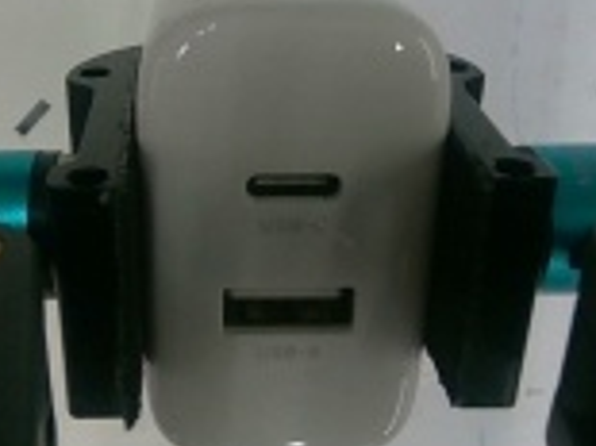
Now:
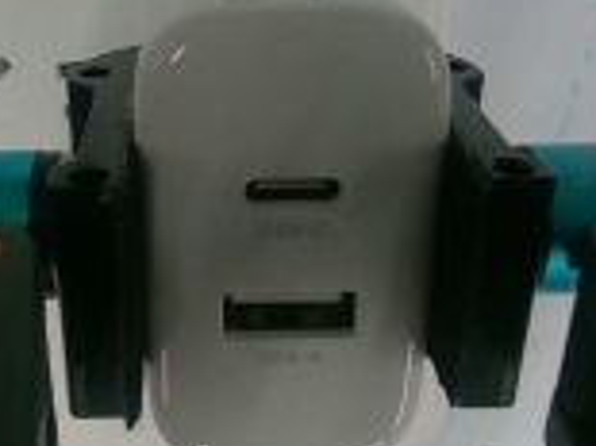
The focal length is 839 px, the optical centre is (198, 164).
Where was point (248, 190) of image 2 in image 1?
moved
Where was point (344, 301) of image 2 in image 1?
moved
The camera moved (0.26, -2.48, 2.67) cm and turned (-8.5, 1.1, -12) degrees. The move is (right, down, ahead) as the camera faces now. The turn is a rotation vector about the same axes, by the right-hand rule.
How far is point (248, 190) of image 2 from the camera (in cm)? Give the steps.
Match in image 1: it moved, so can't triangulate
Depth ≈ 7.7 cm
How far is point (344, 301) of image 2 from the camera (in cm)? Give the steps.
Match in image 1: it moved, so can't triangulate
Depth ≈ 7.9 cm
